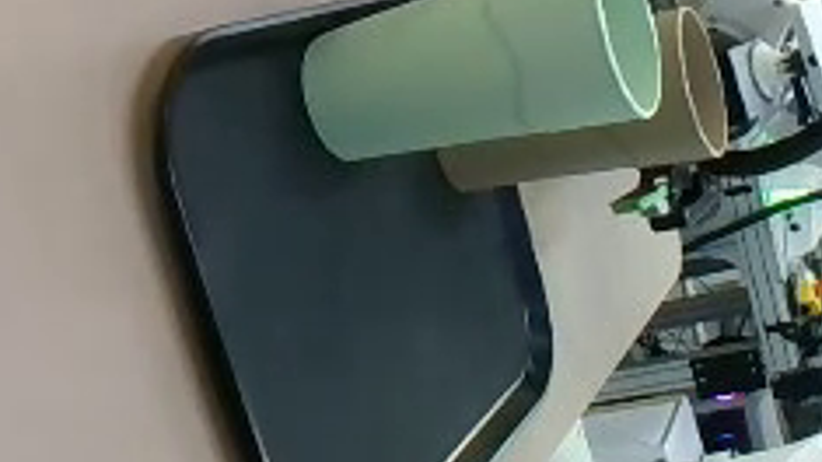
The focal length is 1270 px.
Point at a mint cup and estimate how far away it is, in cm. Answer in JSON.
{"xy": [526, 50], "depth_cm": 55.3}
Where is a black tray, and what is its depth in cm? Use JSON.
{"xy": [362, 295], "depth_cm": 61.9}
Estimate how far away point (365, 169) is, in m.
0.649
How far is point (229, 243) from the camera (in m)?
0.524
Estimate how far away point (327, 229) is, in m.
0.603
